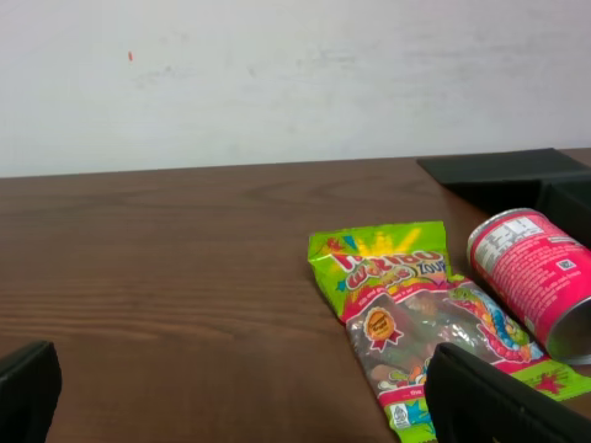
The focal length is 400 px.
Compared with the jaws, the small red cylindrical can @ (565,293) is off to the right.
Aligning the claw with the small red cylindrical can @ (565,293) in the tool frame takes 21.1 centimetres right and 8.1 centimetres down.
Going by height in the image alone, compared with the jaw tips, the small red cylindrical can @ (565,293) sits higher.
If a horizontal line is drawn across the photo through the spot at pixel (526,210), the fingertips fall below it.
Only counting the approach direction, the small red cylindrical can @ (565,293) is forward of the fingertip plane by 13.9 centimetres.
